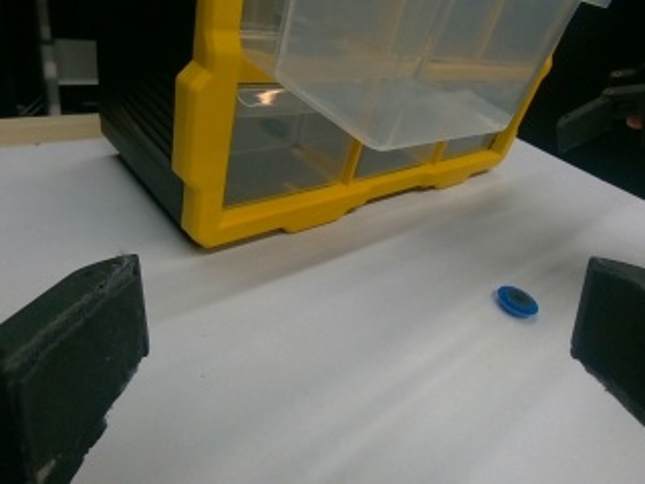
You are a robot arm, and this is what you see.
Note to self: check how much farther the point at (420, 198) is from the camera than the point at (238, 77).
About 18.5 cm.
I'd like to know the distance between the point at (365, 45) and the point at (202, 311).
15.8 cm or so.
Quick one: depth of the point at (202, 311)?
Depth: 24.1 cm.
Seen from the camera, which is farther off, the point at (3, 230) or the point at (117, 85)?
Looks like the point at (117, 85).
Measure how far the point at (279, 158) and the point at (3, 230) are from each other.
About 17.0 cm apart.
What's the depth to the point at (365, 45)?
17.8 cm.
